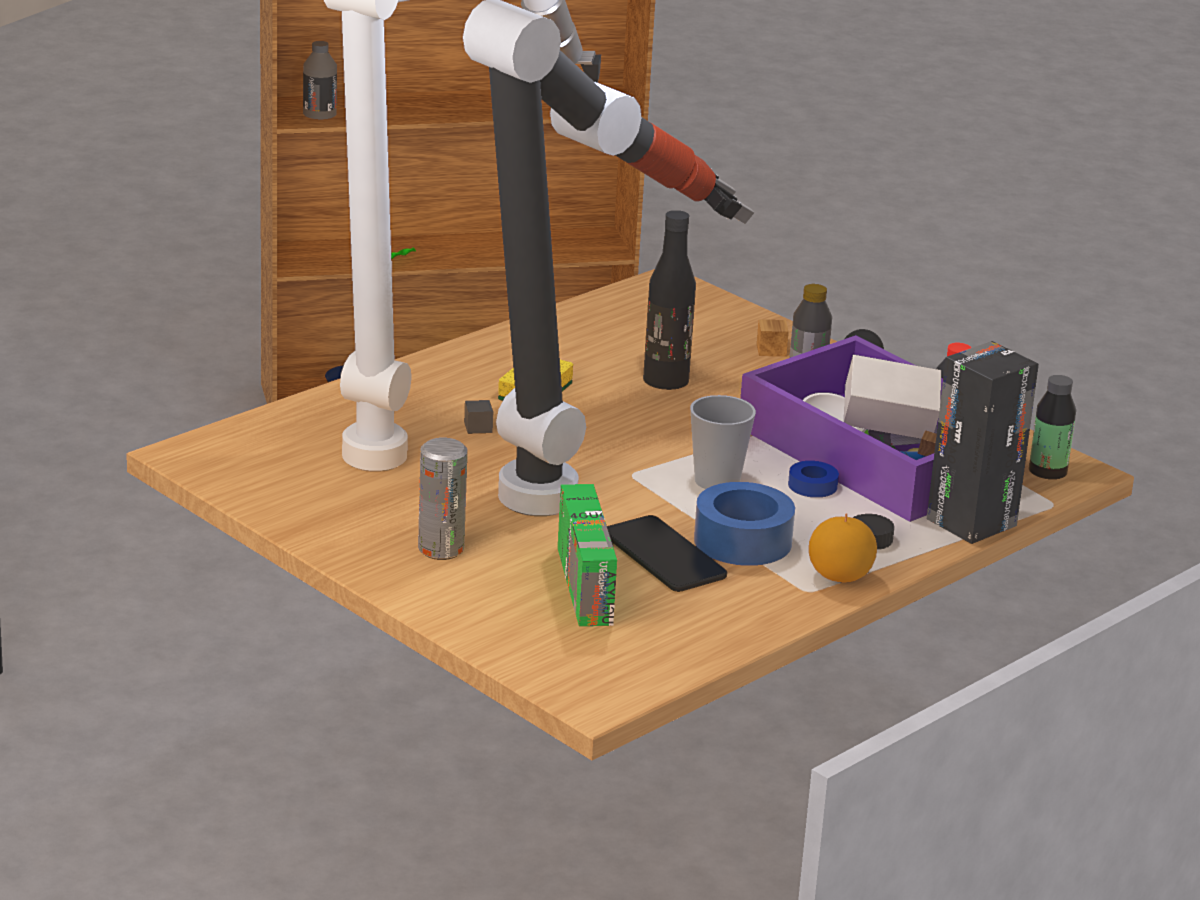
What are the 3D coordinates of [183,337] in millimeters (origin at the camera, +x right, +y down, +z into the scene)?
(-838, -226, 5777)

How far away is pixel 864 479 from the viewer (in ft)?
11.331

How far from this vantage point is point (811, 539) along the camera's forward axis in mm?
3262

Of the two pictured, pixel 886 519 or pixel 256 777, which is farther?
pixel 256 777

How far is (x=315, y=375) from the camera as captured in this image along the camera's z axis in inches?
221.45

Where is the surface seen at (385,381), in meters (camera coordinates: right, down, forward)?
(-0.254, -0.081, 3.404)

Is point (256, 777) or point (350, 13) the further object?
point (256, 777)

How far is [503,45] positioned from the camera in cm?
306.1

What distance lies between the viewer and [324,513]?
11.019 feet

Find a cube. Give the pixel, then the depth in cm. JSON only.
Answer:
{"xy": [478, 416], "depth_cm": 354.9}

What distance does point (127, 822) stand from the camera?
428.2 cm

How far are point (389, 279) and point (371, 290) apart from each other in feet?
0.085

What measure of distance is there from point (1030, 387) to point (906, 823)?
0.688 meters

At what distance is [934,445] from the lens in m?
3.445

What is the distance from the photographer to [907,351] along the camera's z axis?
589.6 centimetres

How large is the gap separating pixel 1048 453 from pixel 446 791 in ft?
4.230

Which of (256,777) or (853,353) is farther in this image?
(256,777)

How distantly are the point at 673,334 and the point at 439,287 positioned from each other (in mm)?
1988
